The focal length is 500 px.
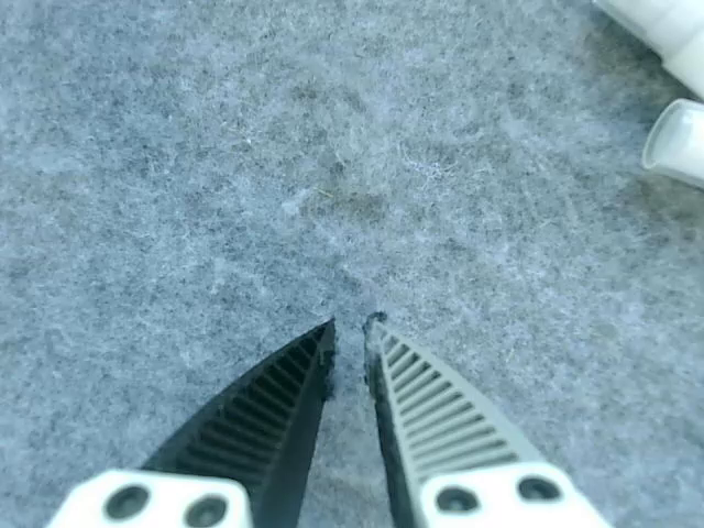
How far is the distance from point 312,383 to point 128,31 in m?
0.12

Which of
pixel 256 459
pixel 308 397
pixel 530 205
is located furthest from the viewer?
pixel 530 205

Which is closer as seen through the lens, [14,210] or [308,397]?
[308,397]

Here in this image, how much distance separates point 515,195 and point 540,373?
4.7cm

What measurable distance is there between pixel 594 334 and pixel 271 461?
0.287 feet

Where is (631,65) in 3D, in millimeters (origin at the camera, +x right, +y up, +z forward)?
(73, 52, 130)

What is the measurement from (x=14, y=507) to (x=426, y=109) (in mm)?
161

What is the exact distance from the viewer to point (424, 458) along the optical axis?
84mm

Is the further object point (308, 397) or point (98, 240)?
point (98, 240)

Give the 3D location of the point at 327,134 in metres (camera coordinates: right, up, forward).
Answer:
(-0.007, 0.035, 0.137)

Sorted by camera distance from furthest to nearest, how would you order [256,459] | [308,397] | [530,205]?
[530,205]
[308,397]
[256,459]

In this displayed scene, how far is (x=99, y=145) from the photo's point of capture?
0.14 m

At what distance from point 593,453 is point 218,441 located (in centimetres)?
9.4

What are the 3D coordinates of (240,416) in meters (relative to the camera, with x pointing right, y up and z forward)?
(-0.022, -0.030, 0.096)

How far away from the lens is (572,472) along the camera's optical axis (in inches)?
4.95

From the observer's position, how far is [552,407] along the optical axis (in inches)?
5.01

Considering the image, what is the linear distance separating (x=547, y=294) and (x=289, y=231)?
0.230ft

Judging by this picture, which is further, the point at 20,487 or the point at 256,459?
the point at 20,487

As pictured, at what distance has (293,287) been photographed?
0.14 m

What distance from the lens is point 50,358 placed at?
143mm

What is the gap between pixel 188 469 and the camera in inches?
3.24

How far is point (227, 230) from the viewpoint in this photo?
0.14 metres

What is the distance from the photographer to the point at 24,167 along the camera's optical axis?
0.15 m
